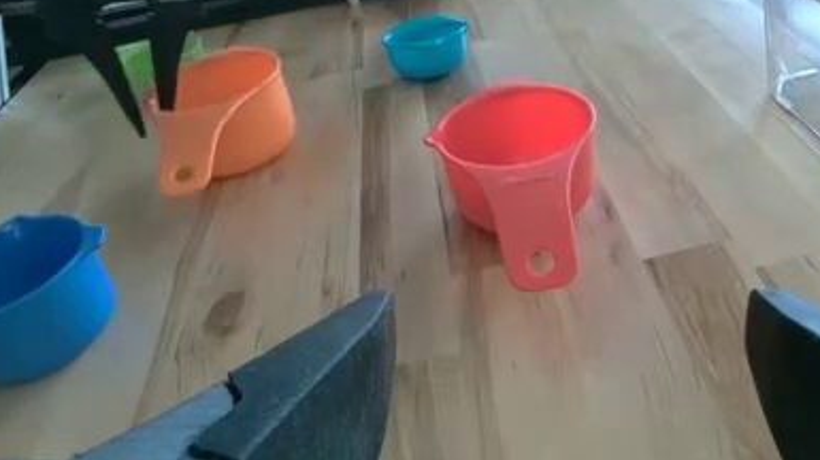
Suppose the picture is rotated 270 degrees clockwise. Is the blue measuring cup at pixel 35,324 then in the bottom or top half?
Bottom.
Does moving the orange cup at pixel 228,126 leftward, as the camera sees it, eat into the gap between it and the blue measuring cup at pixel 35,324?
Yes.
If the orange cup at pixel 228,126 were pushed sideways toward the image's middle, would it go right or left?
Right.
